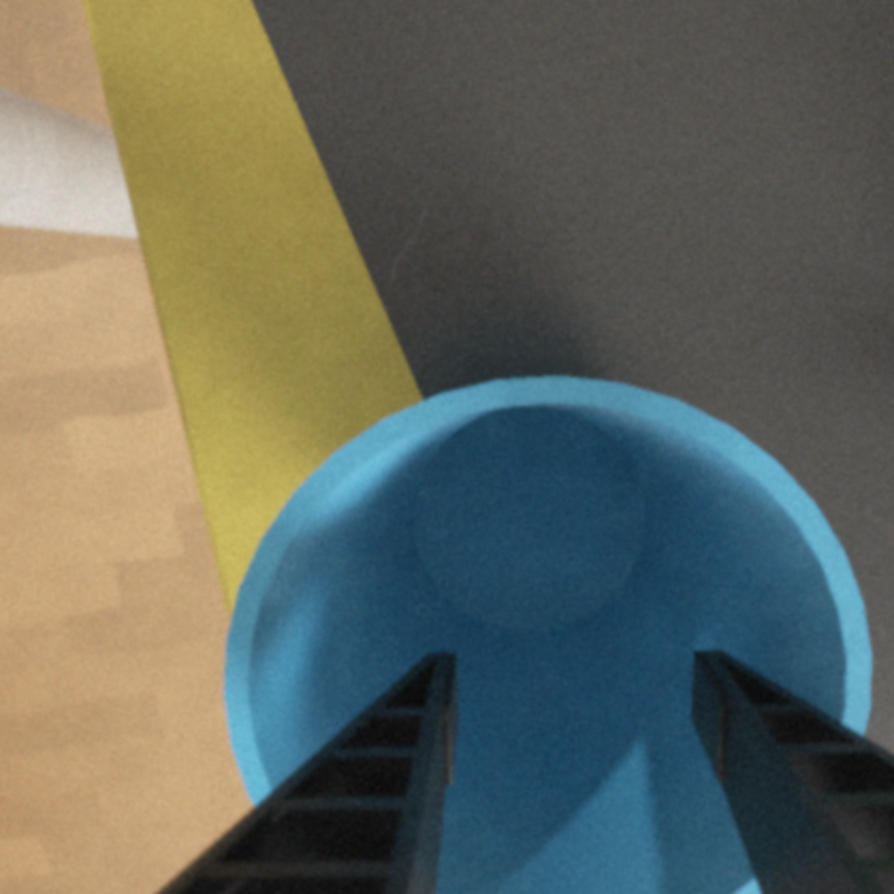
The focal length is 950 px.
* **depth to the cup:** 199mm
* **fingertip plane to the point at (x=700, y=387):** 71mm
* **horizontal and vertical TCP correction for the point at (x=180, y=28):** Left 72mm; up 104mm
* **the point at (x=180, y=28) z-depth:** 182mm
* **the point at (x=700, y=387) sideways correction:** Right 31mm
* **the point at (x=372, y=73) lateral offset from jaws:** Left 36mm
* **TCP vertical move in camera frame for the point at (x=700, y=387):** Up
